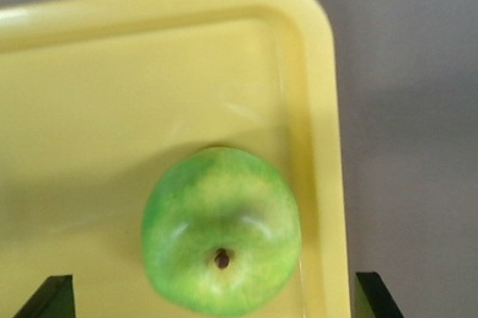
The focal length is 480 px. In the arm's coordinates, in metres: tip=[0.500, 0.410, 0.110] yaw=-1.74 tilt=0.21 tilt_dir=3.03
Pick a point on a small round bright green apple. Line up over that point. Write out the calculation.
Small round bright green apple: pixel (220, 221)
Spot straight below the gripper: (219, 210)
Offset right in the picture ~ 0.001 m
Offset up in the picture ~ -0.004 m
Picture right, in the arm's axes = (cos(yaw), sin(yaw)) = (cos(-1.74), sin(-1.74)) = (-0.168, -0.986)
Picture up, in the arm's axes = (-sin(yaw), cos(yaw)) = (0.986, -0.168)
Move = offset right * picture right + offset up * picture up = 0.001 * (-0.168, -0.986) + (-0.004) * (0.986, -0.168) = (-0.004, 0.000) m
New position = tip + move = (0.500, 0.410) + (-0.004, 0.000) = (0.496, 0.410) m
Distance to move = sqrt((-0.004)**2 + 0.000**2) = 0.004 m
Lined up to begin with (within 0.02 m)? 0.004 < 0.02, so yes
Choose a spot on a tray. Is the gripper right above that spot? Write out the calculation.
Tray: pixel (17, 131)
Spot straight below the gripper: (219, 210)
Offset right in the picture ~ -0.108 m
Offset up in the picture ~ 0.018 m
Picture right, in the arm's axes = (cos(yaw), sin(yaw)) = (cos(-1.74), sin(-1.74)) = (-0.168, -0.986)
Picture up, in the arm's axes = (-sin(yaw), cos(yaw)) = (0.986, -0.168)
Move = offset right * picture right + offset up * picture up = -0.108 * (-0.168, -0.986) + 0.018 * (0.986, -0.168) = (0.036, 0.103) m
New position = tip + move = (0.500, 0.410) + (0.036, 0.103) = (0.536, 0.513) m
Distance to move = sqrt(0.036**2 + 0.103**2) = 0.109 m
Lined up (within 0.02 m)? 0.109 >= 0.02, so no
